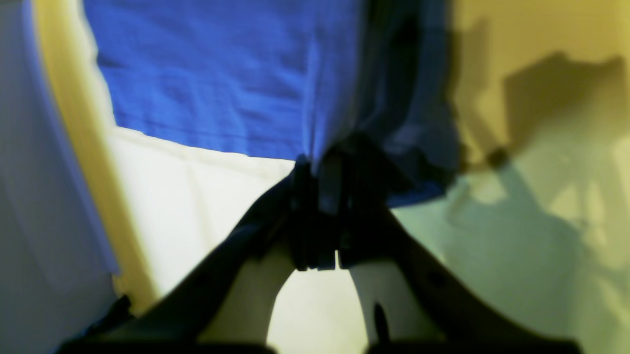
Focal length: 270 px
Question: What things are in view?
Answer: A dark gripper, blue fabric, a pale surface with a yellowish edge, and some shadows are in view.

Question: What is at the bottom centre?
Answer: It is the dark gripper, with its jaws reaching up into the picture.

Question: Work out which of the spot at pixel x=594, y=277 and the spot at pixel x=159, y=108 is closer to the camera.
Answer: the spot at pixel x=594, y=277

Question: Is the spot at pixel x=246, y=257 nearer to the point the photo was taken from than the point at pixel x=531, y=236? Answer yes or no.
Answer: yes

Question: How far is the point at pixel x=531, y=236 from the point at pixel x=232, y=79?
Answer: 0.201 metres

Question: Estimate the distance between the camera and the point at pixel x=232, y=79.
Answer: 0.180 metres

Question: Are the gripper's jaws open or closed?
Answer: The jaws look closed, with their tips together.

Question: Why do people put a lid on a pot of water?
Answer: To make it boil faster.

